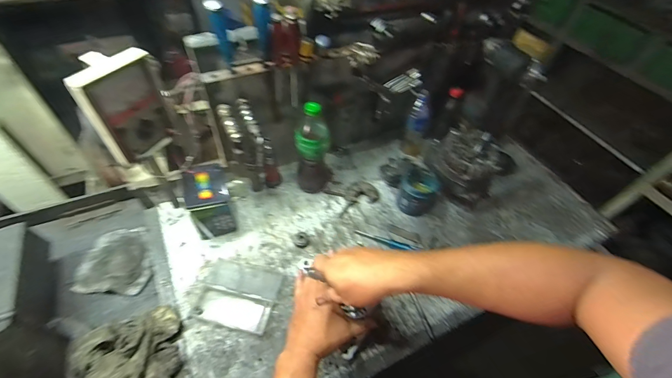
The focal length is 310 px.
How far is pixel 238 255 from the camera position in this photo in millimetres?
758

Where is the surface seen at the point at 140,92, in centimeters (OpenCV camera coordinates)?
(-34.4, -17.0, 55.3)

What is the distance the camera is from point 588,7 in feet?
4.591

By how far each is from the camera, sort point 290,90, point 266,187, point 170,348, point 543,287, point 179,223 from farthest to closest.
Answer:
point 266,187 > point 179,223 > point 290,90 > point 170,348 > point 543,287

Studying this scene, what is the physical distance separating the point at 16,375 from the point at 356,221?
67.6 centimetres

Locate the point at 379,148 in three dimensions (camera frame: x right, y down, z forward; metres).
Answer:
(0.145, -0.134, 1.039)

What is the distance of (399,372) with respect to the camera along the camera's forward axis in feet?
4.685

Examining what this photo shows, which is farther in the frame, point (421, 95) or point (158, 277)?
point (421, 95)

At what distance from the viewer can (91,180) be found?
3.966 feet

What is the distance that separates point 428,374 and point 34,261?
4.899 ft

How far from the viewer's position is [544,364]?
1358 millimetres

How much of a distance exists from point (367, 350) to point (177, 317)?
0.399 metres

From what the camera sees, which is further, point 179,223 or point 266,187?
point 266,187

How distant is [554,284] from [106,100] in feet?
2.204

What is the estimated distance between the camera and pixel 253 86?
0.685 m

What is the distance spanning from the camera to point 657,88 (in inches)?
51.35

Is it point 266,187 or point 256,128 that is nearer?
point 256,128

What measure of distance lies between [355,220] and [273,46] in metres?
0.468

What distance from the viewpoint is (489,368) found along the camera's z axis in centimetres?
145.0

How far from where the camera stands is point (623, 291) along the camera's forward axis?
31.1 centimetres

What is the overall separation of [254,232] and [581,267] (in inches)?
26.03

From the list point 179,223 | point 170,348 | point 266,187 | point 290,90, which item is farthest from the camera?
point 266,187

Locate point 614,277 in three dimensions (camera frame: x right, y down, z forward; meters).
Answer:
(0.292, 0.092, 0.329)
